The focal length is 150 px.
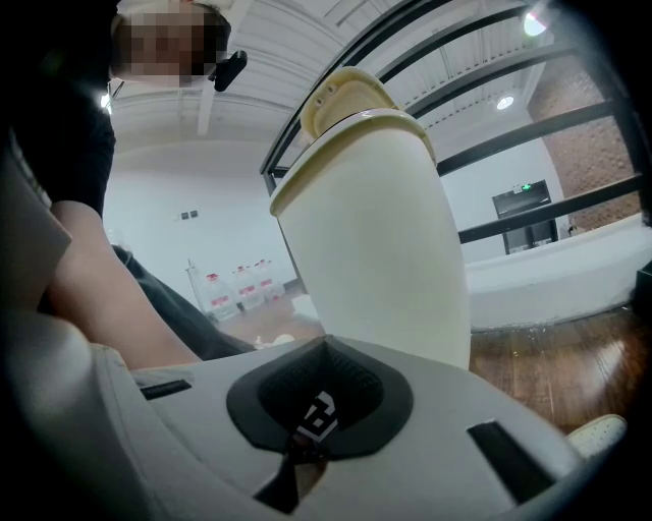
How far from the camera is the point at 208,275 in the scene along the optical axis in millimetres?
1793

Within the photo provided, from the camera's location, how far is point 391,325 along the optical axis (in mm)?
131

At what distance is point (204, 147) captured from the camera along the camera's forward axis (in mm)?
1932

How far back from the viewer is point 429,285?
124 mm

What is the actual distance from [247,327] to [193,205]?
201.8 cm

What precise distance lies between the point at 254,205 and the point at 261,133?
1.866 meters

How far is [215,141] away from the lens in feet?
6.758

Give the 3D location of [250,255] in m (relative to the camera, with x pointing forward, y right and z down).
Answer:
(2.189, -1.137, -0.056)

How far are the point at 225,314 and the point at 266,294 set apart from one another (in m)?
0.620

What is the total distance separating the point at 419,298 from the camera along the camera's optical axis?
12.2 cm

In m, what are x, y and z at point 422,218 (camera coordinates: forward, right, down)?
(0.114, 0.081, -0.035)

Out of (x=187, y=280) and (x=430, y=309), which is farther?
(x=187, y=280)

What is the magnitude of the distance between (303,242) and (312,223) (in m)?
0.029

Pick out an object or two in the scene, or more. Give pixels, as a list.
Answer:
- lid (341, 98)
- bin (373, 233)

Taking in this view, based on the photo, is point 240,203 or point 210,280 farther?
point 240,203

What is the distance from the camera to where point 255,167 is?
248.1 centimetres

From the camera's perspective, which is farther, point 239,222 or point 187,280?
point 239,222

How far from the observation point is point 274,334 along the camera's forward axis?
854 millimetres
